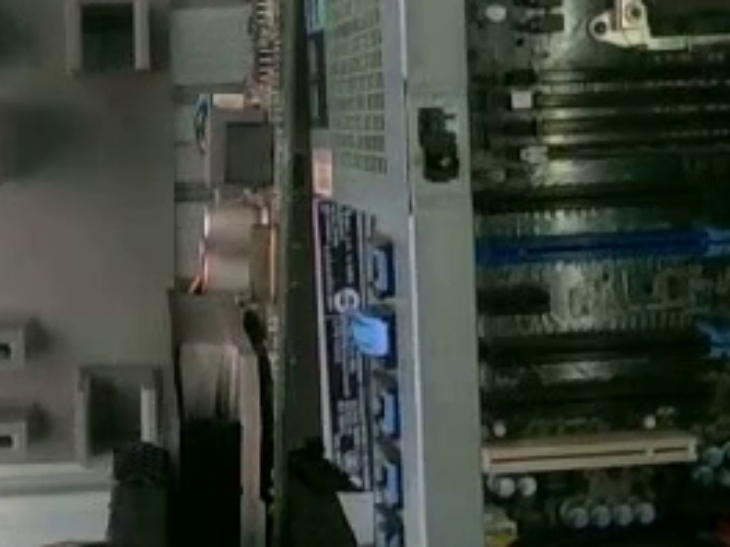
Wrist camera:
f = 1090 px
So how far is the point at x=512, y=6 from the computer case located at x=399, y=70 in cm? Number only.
16.7
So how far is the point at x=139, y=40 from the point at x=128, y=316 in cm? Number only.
11.5
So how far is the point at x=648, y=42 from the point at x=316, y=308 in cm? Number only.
17.0
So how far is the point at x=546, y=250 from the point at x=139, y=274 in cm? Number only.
16.3
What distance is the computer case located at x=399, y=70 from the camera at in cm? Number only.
29.1
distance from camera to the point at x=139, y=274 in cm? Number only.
43.9
